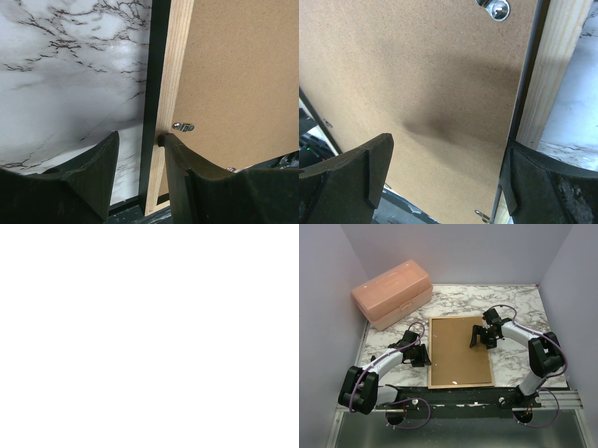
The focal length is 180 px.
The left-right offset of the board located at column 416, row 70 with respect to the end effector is 1.7 cm left.
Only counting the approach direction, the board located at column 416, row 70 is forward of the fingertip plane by 2.5 cm.
